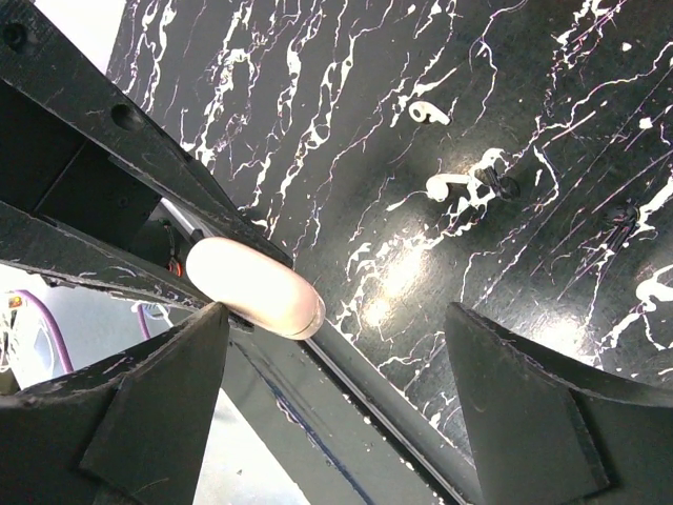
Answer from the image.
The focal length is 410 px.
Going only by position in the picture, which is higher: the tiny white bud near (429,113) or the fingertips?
The tiny white bud near (429,113)
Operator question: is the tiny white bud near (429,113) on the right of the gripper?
Yes
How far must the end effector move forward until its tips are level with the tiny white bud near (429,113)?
20.6 centimeters
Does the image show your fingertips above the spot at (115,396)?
Yes
